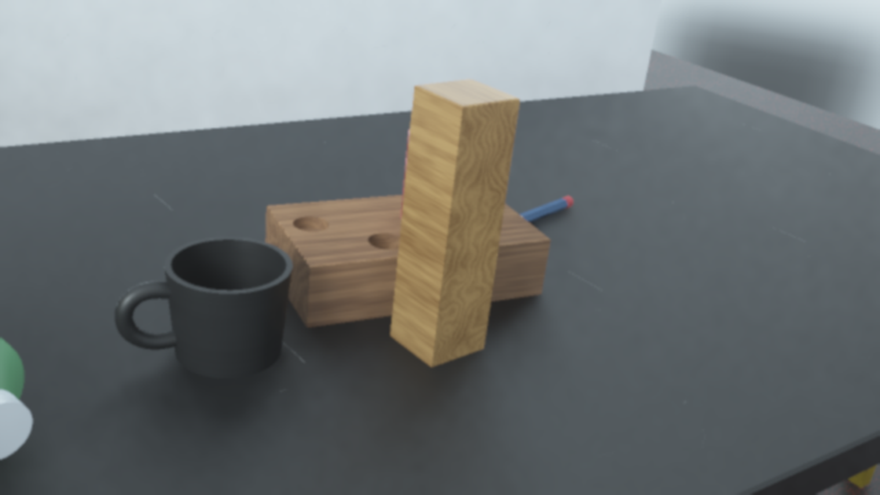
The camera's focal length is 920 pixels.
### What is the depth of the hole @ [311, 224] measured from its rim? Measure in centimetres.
0.9

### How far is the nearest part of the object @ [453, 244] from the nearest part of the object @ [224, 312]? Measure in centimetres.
6.6

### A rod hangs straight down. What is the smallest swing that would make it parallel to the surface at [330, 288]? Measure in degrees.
0

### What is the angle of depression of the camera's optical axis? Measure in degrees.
25

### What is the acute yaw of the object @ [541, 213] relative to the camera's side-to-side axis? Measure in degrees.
48

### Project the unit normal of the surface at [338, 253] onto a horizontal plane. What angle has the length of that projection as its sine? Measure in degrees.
0

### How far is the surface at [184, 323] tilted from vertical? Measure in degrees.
5

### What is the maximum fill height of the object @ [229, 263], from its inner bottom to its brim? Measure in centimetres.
5.6

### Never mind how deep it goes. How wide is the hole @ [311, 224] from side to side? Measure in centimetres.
2.5

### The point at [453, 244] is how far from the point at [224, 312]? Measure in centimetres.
13.5

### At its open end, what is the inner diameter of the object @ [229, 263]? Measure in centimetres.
6.6

